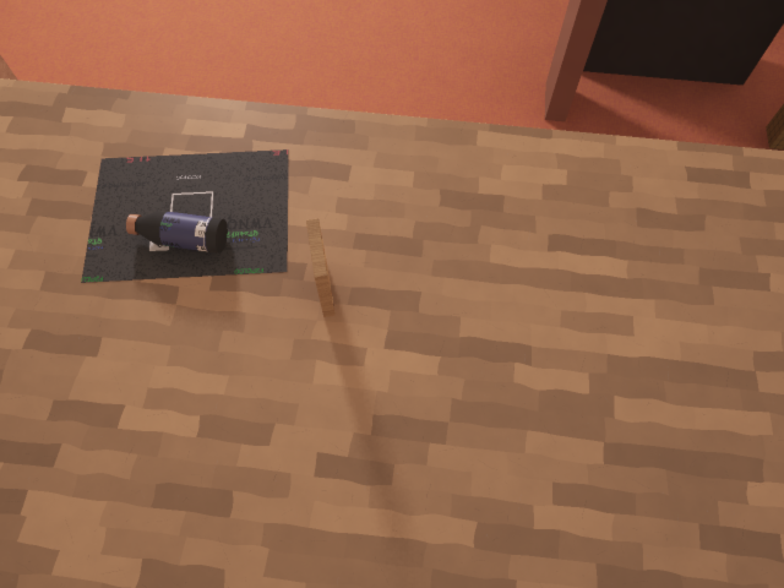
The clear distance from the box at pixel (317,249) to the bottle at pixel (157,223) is 143 millimetres.
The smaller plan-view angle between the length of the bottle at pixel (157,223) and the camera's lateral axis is 9°.
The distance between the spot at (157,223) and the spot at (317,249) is 272 millimetres.
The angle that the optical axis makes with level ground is 64°.
